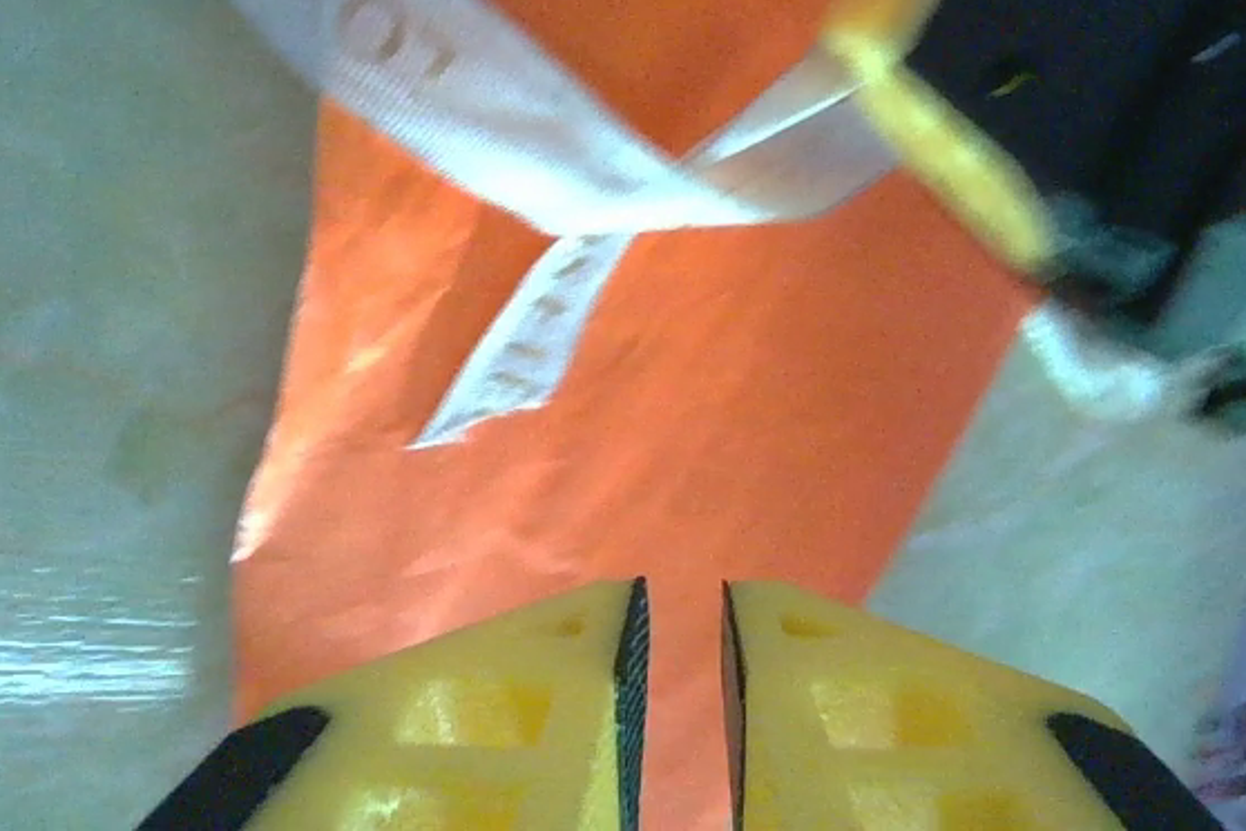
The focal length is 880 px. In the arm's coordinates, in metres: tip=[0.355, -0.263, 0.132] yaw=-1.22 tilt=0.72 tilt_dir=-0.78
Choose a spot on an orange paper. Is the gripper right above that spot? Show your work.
Orange paper: pixel (755, 416)
Where the gripper would land: (386, 366)
Gap right in the picture ~ 0.096 m
Gap up in the picture ~ -0.031 m
Picture right, in the arm's axes = (cos(yaw), sin(yaw)) = (cos(-1.22), sin(-1.22)) = (0.344, -0.939)
Picture up, in the arm's axes = (-sin(yaw), cos(yaw)) = (0.939, 0.344)
Move = gap right * picture right + gap up * picture up = 0.096 * (0.344, -0.939) + (-0.031) * (0.939, 0.344) = (0.004, -0.101) m
New position = tip + move = (0.355, -0.263) + (0.004, -0.101) = (0.359, -0.364) m
Distance to move = sqrt(0.004**2 + (-0.101)**2) = 0.101 m
Lined up (within 0.02 m)? 0.101 >= 0.02, so no
